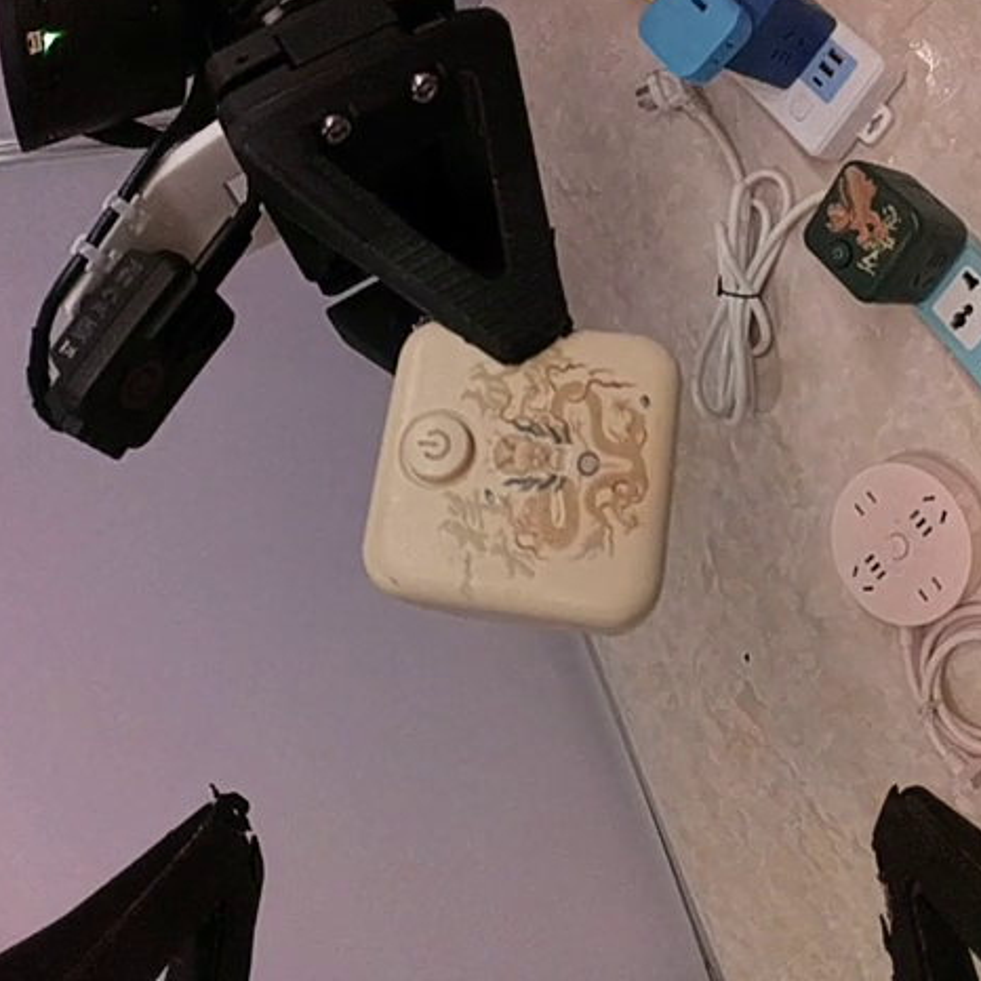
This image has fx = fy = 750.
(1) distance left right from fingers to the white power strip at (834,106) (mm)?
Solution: About 167 millimeters right.
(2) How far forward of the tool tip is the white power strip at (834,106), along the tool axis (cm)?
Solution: 37.7 centimeters or so.
